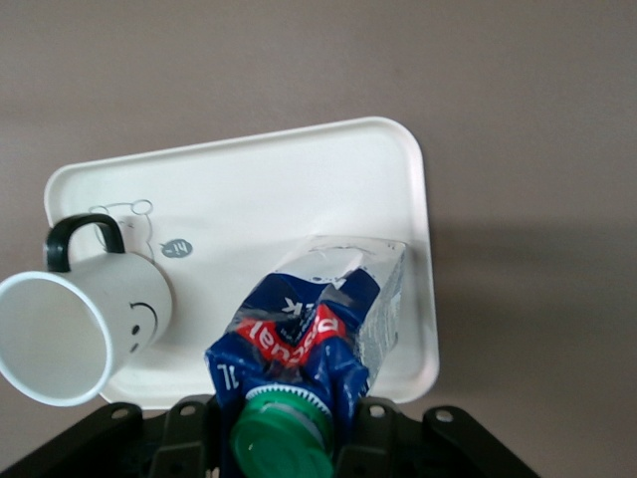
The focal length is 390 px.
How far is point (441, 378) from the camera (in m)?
0.31
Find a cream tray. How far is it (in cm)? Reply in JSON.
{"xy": [298, 178], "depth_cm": 29.2}
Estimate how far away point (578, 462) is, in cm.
30.2
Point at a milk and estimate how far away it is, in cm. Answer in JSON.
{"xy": [308, 329], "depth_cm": 13.2}
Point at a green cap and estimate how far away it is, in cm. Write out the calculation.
Location: (284, 438)
Edges: (231, 434), (331, 434)
Apparent span = 331 − 231 = 100 px
Physical span ≈ 2.9 cm
Depth = focal length × physical span ÷ apparent span = 390 × 2.9 ÷ 100 = 11.3 cm
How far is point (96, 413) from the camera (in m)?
0.11
